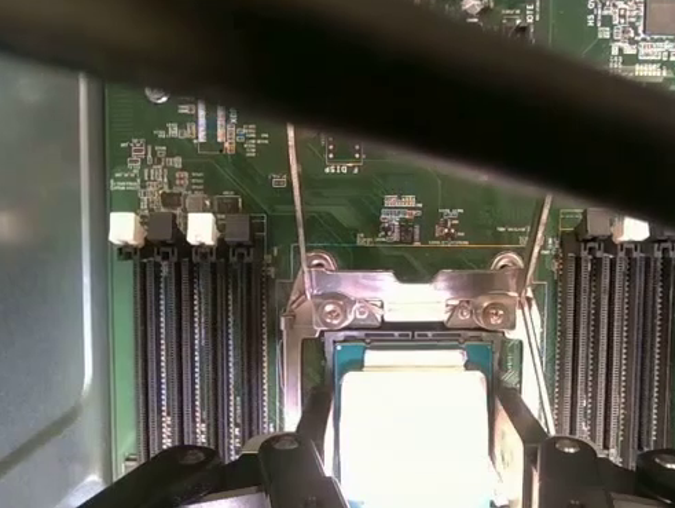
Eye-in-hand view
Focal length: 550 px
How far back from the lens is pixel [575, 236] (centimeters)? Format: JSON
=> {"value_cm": 14.9}
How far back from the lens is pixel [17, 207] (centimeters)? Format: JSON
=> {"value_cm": 12.8}
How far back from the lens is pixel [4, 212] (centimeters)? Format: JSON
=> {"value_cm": 12.4}
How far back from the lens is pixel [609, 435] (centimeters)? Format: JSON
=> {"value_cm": 15.7}
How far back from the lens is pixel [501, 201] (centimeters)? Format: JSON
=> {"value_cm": 15.5}
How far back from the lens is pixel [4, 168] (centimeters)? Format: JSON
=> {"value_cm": 12.4}
